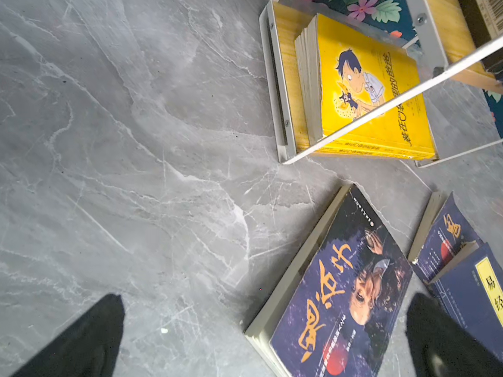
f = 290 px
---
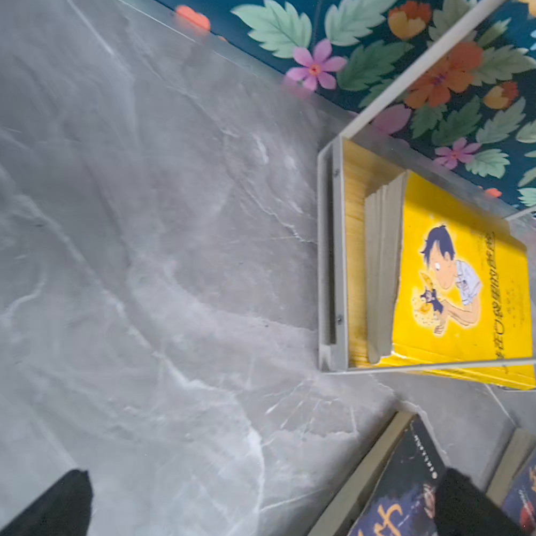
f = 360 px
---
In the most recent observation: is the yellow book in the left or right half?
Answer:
Right
